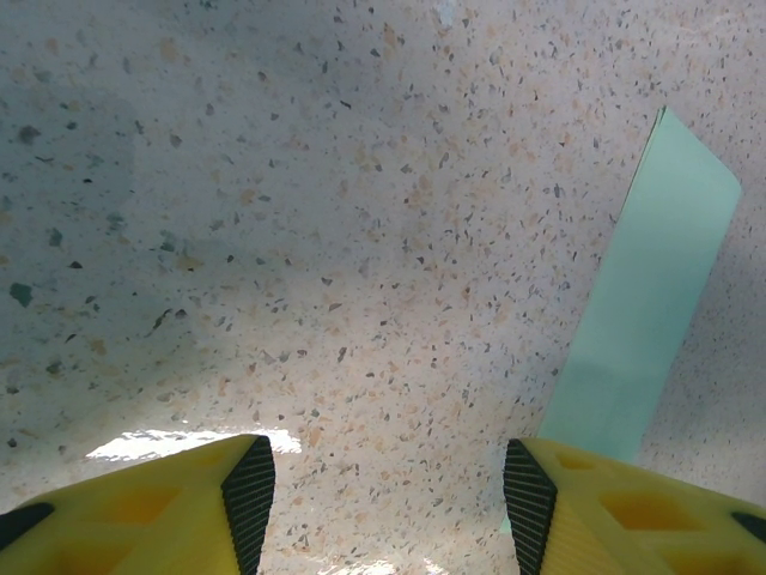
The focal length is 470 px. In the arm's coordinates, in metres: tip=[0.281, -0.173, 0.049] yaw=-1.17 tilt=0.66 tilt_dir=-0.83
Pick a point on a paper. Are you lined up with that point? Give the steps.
Paper: at (654, 298)
Spot straight below the gripper: (301, 383)
Gap right in the picture ≈ 0.184 m
Gap up in the picture ≈ -0.009 m (measured in the arm's xy plane; from this camera angle, the point appears above the landing spot)
Picture right, in the arm's axes = (cos(yaw), sin(yaw)) = (cos(-1.17), sin(-1.17)) = (0.390, -0.921)
Picture up, in the arm's axes = (-sin(yaw), cos(yaw)) = (0.921, 0.390)
Move = gap right × picture right + gap up × picture up = 0.184 × (0.390, -0.921) + (-0.009) × (0.921, 0.390) = (0.063, -0.173) m
New position = tip + move = (0.281, -0.173) + (0.063, -0.173) = (0.344, -0.346) m
Distance to move = √(0.063² + (-0.173)²) = 0.184 m
Lined up (within 0.02 m)? 0.184 ≥ 0.02, so no
